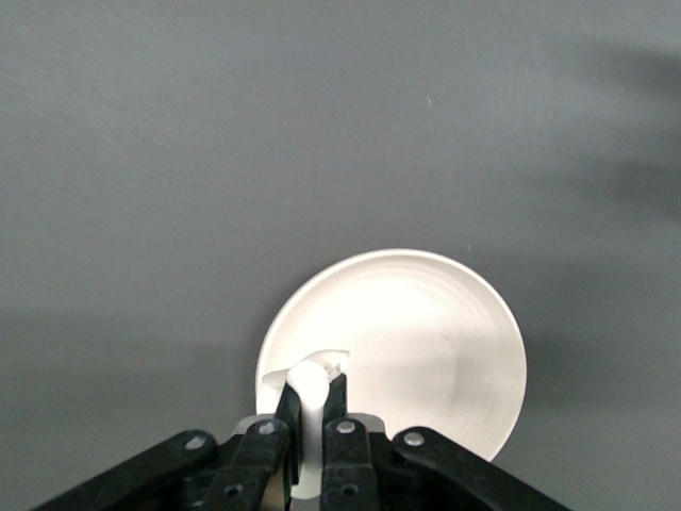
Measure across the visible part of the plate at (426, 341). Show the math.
True size ≈ 18.6 cm
Edges: (274, 319), (526, 369)
Size in the image = √((526 − 274)² + (369 − 319)²) = 257 px
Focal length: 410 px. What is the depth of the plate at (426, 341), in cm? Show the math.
Depth = focal length × true size ÷ size in the image = 410 × 18.6 ÷ 257 = 29.7 cm
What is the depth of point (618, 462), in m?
0.36
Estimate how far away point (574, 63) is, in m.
0.31
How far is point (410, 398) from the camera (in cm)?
32.5
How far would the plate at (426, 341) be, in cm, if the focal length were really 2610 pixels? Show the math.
Depth = focal length × true size ÷ size in the image = 2610 × 18.6 ÷ 257 = 188.9 cm
